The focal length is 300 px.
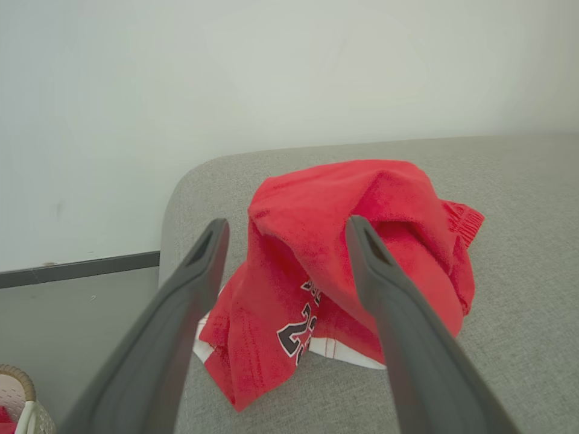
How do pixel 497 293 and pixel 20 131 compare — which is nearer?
pixel 497 293

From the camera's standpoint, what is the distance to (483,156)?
0.384 metres

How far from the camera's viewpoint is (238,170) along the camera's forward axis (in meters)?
0.328

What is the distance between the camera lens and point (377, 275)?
0.262 feet

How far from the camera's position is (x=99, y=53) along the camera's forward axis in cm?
38.1

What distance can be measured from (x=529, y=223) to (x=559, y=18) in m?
0.448

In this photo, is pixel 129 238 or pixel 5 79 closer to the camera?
pixel 5 79

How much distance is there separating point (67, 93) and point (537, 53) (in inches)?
30.31

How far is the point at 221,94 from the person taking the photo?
0.459 metres

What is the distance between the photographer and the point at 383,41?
457 millimetres

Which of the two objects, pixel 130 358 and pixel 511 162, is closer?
pixel 130 358

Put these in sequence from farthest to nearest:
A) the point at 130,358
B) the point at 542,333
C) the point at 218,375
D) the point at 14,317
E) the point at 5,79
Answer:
the point at 14,317 → the point at 5,79 → the point at 542,333 → the point at 218,375 → the point at 130,358

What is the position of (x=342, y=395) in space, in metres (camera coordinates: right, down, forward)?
(0.029, 0.096, 0.162)

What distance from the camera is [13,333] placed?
49.3 centimetres

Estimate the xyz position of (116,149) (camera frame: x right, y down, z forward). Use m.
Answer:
(-0.289, -0.113, 0.478)

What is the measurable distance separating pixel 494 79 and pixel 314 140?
337mm

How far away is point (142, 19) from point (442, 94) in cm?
50.0

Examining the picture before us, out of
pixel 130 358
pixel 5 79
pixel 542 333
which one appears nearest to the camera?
pixel 130 358

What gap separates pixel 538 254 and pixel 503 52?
0.431 meters

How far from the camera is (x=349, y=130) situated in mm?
559

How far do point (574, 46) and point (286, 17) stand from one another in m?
0.530

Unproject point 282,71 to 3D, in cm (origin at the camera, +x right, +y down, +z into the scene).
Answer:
(-1.0, -22.5, 45.7)

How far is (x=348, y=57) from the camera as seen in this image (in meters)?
0.463
